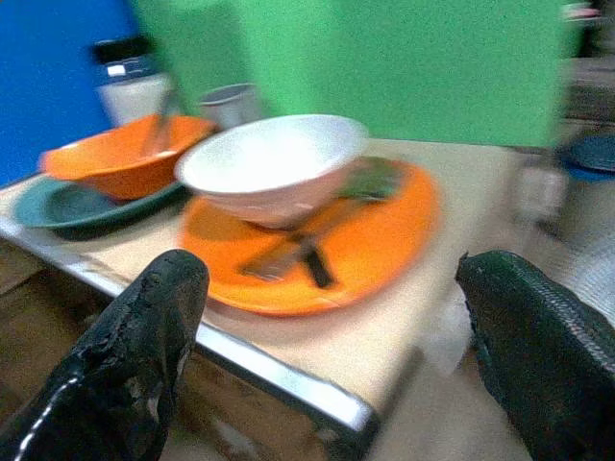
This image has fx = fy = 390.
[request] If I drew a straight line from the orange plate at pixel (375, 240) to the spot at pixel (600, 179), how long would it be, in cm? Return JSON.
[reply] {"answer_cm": 91.6}
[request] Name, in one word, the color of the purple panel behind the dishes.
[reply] Green
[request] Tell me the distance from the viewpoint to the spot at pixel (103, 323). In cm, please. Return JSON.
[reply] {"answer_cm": 6.6}
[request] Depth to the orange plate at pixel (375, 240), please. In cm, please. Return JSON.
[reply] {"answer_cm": 29.5}
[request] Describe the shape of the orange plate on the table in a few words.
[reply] Round and flat.
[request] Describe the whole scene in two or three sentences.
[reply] A blurry tabletop holds a white bowl resting on an orange plate, with an orange bowl on a dark green plate to the left. A metal cup and a white container with a dark lid stand behind them, in front of a bright green panel. Two black gripper fingers reach in from the bottom corners.
